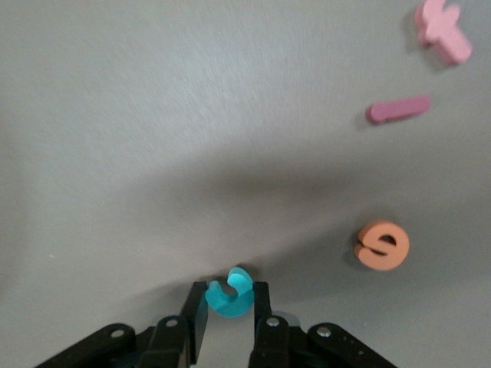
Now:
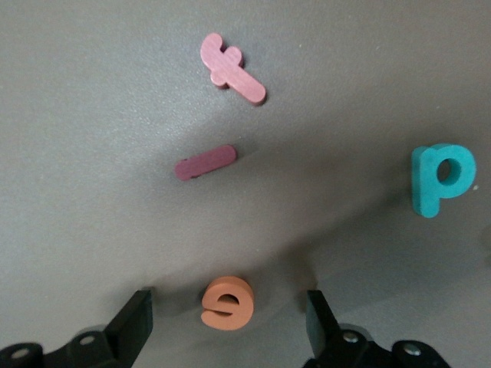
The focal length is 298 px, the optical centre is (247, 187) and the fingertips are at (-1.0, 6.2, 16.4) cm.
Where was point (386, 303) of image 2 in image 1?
out of view
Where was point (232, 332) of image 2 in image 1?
[383, 272]
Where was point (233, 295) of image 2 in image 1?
[392, 237]
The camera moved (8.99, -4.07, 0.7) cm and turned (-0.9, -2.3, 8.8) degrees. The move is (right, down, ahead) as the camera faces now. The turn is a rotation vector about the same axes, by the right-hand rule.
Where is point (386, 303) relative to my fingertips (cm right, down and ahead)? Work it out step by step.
Match in image 1: out of view, so can't triangulate
Depth: about 14.8 cm
Right of the camera = (x - centre x) * depth / focal length = (386 - 247) * 14.8 / 298 = 6.9 cm
Down from the camera = (y - centre y) * depth / focal length = (303 - 187) * 14.8 / 298 = 5.8 cm
From the fingertips = (right, down, depth) - fingertips = (6.9, 5.8, 14.8) - (-1.0, 6.2, 16.4) = (7.9, -0.4, -1.6) cm
Is that point where the fingertips would close? no
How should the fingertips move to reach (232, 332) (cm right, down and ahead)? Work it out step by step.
Match in image 1: (383, 272)
Lens distortion: small
With the camera's turn undone = (383, 272) rotated by (0.9, 2.3, -8.8) degrees = (408, 246)
Disparity in x = 408 - 232 = 176 px
Pixels from centre = 408 - 247 = 161 px
Depth = (focal length * move right - pixels from centre * move ahead) / disparity = (298 * 8.99 - 161 * 0.7) / 176 = (2679.02 - 112.7) / 176 = 2566.32 / 176 = 14.6 cm
Right of the camera = (x - centre x) * depth / focal length = (232 - 247) * 14.6 / 298 = -0.7 cm
Down from the camera = (y - centre y) * depth / focal length = (332 - 187) * 14.6 / 298 = 7.1 cm
From the fingertips = (right, down, depth) - fingertips = (-0.7, 7.1, 14.6) - (-1.0, 6.2, 16.4) = (0.3, 0.9, -1.8) cm
Is that point where the fingertips would close? yes
